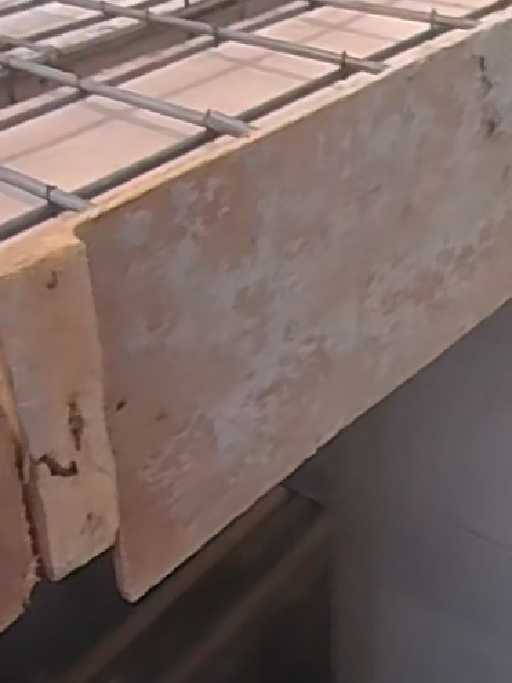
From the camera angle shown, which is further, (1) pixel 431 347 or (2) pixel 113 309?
(1) pixel 431 347

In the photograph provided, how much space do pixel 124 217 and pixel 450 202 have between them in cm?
26.2

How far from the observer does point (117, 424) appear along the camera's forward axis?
0.397m

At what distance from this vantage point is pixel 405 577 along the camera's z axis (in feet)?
4.848

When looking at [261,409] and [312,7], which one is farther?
[312,7]

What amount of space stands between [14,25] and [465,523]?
36.38 inches

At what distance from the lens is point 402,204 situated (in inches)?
20.16

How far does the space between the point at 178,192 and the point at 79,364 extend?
7.8 cm

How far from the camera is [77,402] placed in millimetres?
363

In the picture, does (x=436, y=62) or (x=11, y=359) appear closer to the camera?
(x=11, y=359)

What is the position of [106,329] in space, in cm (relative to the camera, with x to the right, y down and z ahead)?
(-5.8, -0.5, 36.8)

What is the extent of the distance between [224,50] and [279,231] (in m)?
0.316

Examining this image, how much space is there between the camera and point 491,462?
1.266 m

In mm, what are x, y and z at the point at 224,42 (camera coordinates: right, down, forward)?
(-24, -226, 694)

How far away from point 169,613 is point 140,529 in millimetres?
1505

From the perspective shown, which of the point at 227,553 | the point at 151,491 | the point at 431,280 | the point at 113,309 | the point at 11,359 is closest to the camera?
the point at 11,359

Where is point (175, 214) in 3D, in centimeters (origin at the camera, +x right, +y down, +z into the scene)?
(-3.2, -5.1, 37.3)

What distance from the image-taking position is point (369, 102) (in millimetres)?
457

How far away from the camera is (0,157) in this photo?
555 mm

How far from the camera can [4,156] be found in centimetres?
55.5

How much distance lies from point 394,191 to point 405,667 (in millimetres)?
1239

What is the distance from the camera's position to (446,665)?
4.901 ft

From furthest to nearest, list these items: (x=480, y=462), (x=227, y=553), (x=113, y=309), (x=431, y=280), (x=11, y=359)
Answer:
(x=227, y=553) → (x=480, y=462) → (x=431, y=280) → (x=113, y=309) → (x=11, y=359)
